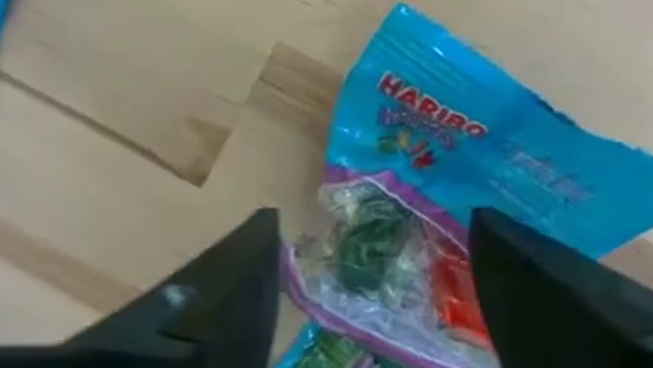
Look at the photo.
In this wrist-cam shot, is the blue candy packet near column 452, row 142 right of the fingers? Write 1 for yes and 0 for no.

1

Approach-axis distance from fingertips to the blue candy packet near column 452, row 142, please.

0.009 m.

